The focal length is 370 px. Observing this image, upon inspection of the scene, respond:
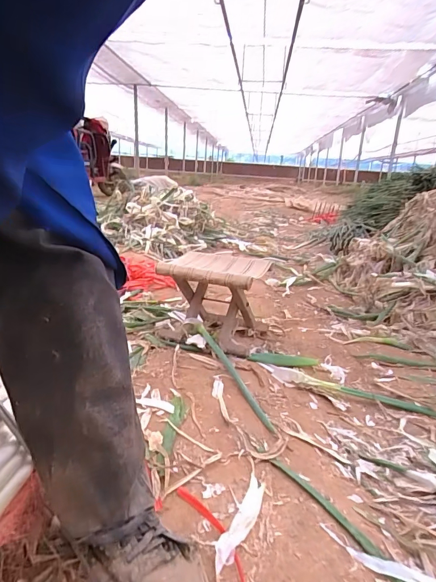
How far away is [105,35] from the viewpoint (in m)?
0.213

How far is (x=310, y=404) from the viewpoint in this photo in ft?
2.913

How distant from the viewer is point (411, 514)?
23.40 inches

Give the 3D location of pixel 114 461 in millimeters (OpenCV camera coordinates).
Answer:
(-112, 185, 405)

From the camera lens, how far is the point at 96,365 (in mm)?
377

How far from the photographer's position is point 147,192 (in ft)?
8.422

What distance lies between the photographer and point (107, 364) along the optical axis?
1.269 feet

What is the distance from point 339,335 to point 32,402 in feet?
3.442

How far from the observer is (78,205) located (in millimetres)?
351

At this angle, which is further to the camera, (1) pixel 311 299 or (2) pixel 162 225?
(2) pixel 162 225

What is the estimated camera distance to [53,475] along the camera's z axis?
428mm

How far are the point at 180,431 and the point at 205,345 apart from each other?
0.362 metres

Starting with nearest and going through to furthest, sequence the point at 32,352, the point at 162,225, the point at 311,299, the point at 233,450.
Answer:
the point at 32,352
the point at 233,450
the point at 311,299
the point at 162,225

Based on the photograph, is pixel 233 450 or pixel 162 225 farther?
pixel 162 225

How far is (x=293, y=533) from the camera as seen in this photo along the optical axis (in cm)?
54.0

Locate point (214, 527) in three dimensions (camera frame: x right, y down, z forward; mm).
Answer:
(-5, 338, 531)

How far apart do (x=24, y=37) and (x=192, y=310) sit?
3.186ft

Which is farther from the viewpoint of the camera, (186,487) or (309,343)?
(309,343)

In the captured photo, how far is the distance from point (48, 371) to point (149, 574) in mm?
249

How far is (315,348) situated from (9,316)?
37.63 inches

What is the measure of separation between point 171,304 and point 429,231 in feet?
3.552

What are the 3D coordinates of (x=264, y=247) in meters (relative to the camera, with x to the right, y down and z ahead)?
(0.316, -0.293, 2.505)

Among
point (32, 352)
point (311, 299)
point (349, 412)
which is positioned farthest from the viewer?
point (311, 299)
